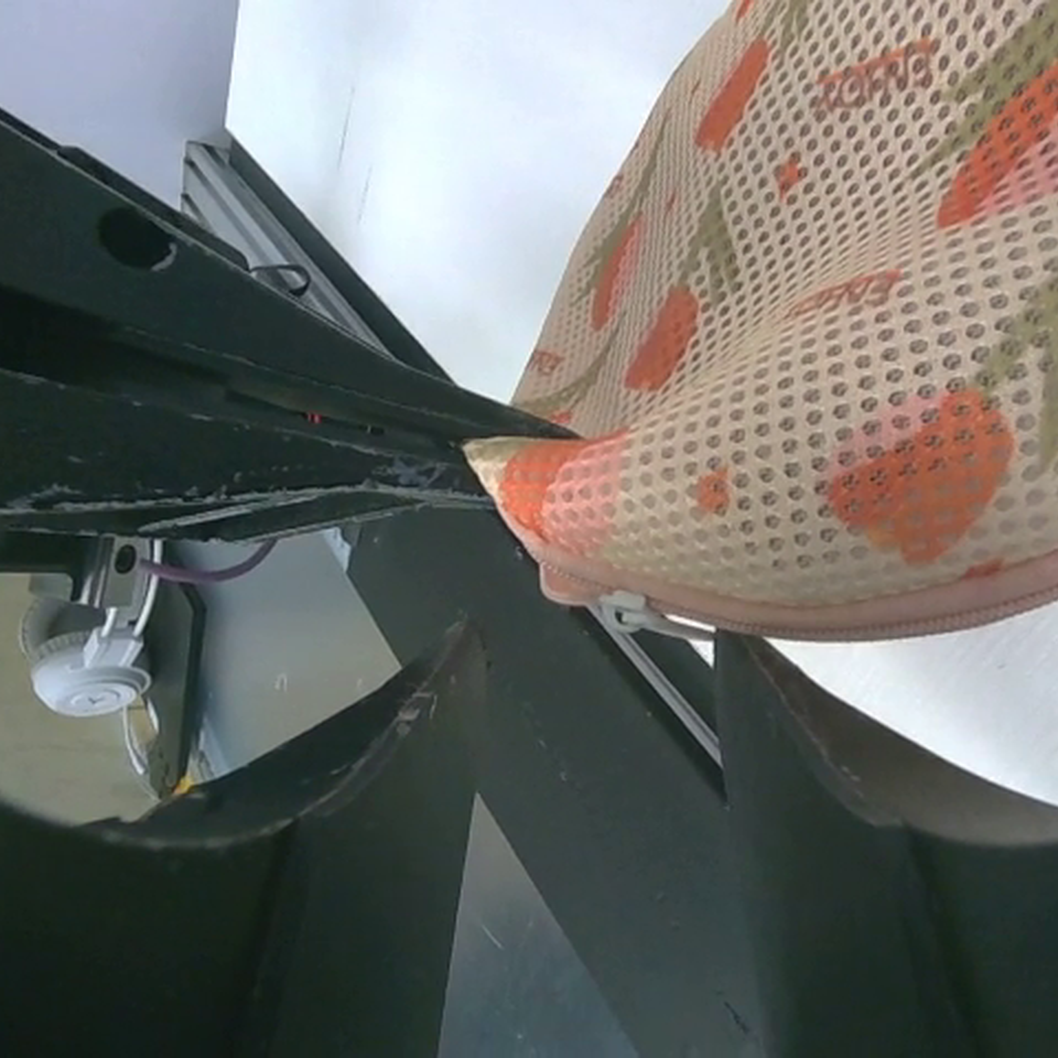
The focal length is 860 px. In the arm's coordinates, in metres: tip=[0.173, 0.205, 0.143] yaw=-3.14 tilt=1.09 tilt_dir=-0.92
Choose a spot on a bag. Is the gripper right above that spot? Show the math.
Bag: at (924, 342)
Spot straight below the gripper: (959, 574)
Offset right in the image ≈ 0.055 m (as if seen from straight overhead; perspective puts the point's pixel left of the landing spot)
Offset up in the image ≈ 0.046 m
Image right, in the arm's axes = (cos(yaw), sin(yaw)) = (cos(-3.14), sin(-3.14)) = (-1.000, -0.002)
Image up, in the arm's axes = (-sin(yaw), cos(yaw)) = (0.002, -1.000)
Move = offset right × image right + offset up × image up = 0.055 × (-1.000, -0.002) + 0.046 × (0.002, -1.000) = (-0.055, -0.046) m
New position = tip + move = (0.173, 0.205) + (-0.055, -0.046) = (0.118, 0.159) m
Distance to move = √((-0.055)² + (-0.046)²) = 0.072 m
Lined up (within 0.02 m)? 0.072 ≥ 0.02, so no
